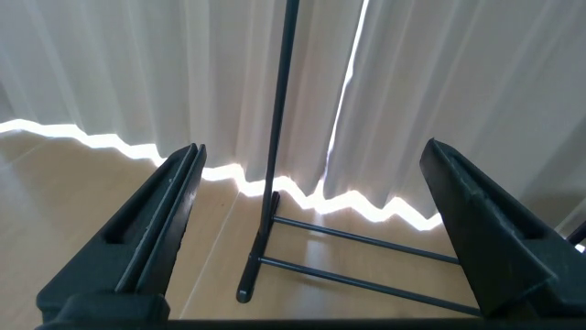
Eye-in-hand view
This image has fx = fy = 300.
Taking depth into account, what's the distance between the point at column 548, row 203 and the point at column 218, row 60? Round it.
44 inches
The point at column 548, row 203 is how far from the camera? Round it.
37 inches
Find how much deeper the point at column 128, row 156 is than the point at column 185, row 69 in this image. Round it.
10 inches
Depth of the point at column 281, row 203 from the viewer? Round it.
42 inches
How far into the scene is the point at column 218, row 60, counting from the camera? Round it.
34 inches
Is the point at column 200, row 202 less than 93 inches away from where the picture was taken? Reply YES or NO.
YES
